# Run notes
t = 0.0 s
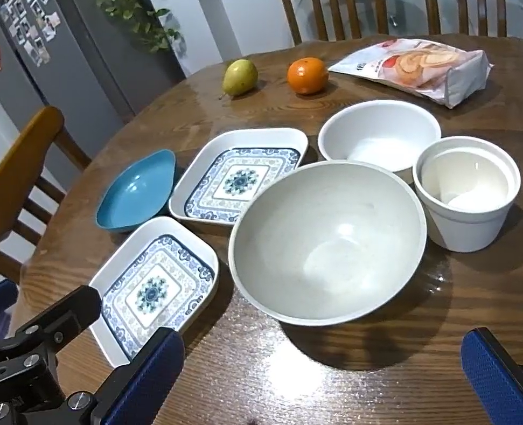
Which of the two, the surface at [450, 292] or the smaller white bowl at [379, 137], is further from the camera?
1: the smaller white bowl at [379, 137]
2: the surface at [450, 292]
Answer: 1
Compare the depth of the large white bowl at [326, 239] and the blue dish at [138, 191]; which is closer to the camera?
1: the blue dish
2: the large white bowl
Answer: 2
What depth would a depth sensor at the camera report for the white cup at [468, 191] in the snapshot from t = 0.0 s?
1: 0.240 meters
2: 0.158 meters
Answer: 1
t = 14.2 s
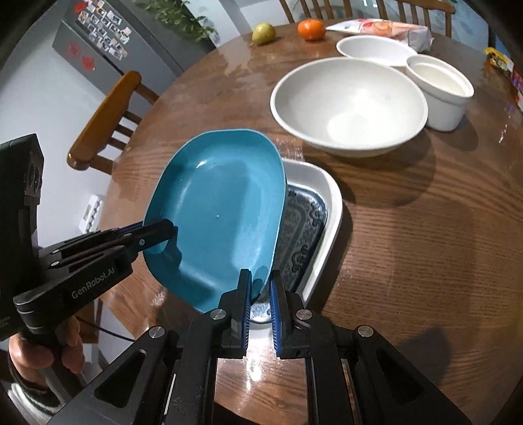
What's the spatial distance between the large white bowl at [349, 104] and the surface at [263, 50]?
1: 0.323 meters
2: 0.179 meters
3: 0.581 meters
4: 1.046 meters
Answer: 1
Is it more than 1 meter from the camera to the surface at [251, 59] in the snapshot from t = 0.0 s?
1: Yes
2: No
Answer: 2
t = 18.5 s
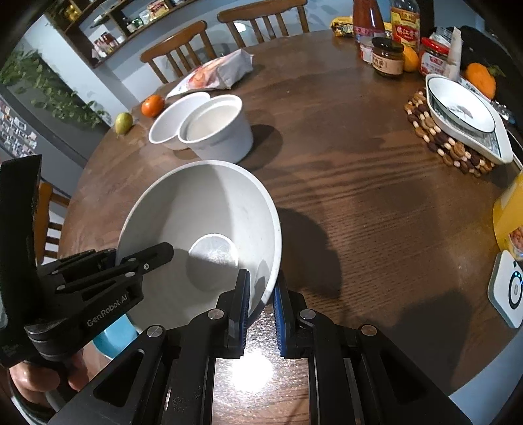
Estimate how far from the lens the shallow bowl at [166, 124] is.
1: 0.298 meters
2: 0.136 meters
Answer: 1
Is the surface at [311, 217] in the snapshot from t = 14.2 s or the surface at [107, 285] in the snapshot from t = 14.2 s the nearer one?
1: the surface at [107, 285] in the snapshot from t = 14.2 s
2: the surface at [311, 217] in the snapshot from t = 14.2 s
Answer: 1
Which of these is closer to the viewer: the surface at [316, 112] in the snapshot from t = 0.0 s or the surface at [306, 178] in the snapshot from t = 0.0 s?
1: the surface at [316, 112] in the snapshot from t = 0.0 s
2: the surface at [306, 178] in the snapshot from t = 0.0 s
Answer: 2
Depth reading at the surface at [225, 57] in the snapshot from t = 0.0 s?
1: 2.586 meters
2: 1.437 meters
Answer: 2
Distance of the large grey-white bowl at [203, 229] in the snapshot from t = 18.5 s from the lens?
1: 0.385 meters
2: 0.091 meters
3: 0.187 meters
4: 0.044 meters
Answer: 3
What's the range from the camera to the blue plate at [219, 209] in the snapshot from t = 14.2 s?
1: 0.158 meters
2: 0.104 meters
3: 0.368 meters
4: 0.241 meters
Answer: 1
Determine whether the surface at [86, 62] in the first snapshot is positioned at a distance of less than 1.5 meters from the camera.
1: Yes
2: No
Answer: 1
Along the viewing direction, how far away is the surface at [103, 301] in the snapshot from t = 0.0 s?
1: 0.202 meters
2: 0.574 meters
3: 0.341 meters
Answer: 3
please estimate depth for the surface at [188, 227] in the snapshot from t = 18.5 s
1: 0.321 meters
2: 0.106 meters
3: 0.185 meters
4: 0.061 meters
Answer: 3
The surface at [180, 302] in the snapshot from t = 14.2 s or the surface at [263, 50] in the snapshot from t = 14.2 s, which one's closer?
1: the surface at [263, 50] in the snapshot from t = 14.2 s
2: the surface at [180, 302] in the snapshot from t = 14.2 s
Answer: 2
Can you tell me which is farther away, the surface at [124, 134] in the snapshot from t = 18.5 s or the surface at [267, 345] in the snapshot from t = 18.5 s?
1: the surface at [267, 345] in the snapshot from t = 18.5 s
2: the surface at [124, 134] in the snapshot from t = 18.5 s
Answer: 2
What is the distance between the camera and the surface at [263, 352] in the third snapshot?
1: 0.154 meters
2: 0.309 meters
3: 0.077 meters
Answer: 1
